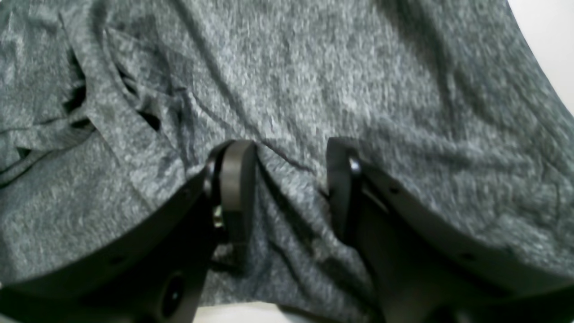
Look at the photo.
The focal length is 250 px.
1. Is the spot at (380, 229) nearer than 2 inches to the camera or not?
No.
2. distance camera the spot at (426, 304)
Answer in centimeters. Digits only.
6.0
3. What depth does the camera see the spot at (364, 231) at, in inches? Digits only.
3.4
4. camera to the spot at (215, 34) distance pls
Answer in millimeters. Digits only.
129
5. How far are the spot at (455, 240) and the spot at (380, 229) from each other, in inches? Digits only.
0.9
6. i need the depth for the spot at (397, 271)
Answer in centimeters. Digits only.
6.9
